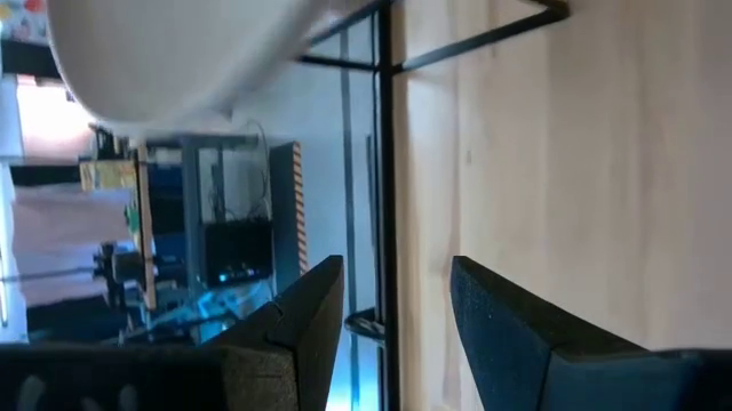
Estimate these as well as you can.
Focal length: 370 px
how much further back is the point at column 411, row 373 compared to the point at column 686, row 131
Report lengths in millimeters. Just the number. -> 214
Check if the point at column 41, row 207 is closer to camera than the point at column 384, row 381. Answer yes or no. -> No.
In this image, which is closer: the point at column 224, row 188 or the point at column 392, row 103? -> point at column 392, row 103
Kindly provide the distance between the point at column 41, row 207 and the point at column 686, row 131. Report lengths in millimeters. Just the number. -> 3748
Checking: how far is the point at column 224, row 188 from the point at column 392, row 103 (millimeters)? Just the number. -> 2930
